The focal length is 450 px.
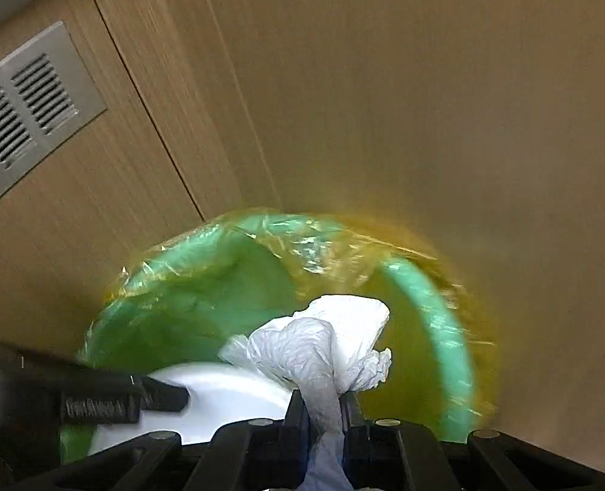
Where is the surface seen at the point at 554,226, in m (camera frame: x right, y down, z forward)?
(0.106, -0.010, 0.170)

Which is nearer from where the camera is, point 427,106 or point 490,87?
point 490,87

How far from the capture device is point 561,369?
21.6 cm

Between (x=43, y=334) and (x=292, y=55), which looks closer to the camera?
(x=292, y=55)

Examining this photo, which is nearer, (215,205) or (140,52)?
(140,52)

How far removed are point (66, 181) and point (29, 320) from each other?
122mm

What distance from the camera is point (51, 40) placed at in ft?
0.81

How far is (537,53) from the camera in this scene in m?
0.13

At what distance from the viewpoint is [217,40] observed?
0.26m

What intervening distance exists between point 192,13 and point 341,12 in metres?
0.13

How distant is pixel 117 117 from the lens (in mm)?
311

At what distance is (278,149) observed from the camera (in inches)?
11.72

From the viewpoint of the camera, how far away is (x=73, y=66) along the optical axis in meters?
0.27

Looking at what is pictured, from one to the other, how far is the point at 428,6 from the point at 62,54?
23.9 cm

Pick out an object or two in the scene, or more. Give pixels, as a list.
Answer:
- cup (225,387)
- crumpled white tissue (329,338)

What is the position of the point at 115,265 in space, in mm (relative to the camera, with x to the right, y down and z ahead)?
(-162, 14, 366)

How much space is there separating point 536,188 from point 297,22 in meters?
0.13

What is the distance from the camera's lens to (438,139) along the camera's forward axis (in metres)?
0.19
